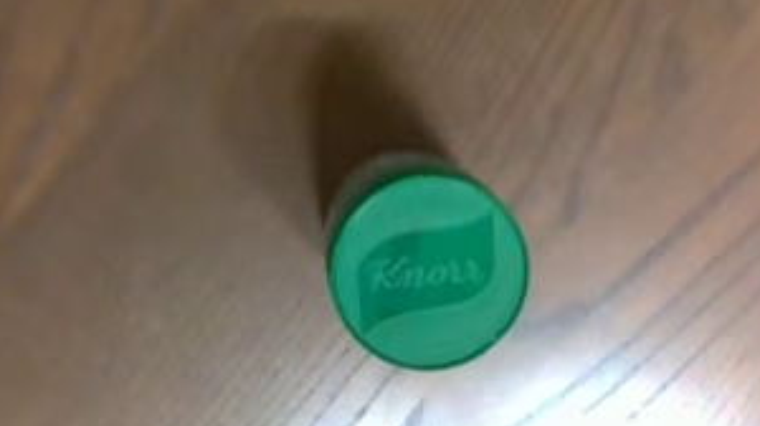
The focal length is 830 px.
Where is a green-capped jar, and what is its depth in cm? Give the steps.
Position in the image: (426, 239)
Edges: (328, 262), (528, 262)
Size in pixels = 528 - 328 = 200 px
Actual size ≈ 6.5 cm
Distance = focal length × actual size / size in pixels = 830 × 6.5 / 200 = 27.0 cm
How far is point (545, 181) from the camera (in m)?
0.36
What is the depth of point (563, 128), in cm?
35.3
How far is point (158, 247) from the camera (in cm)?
34.1
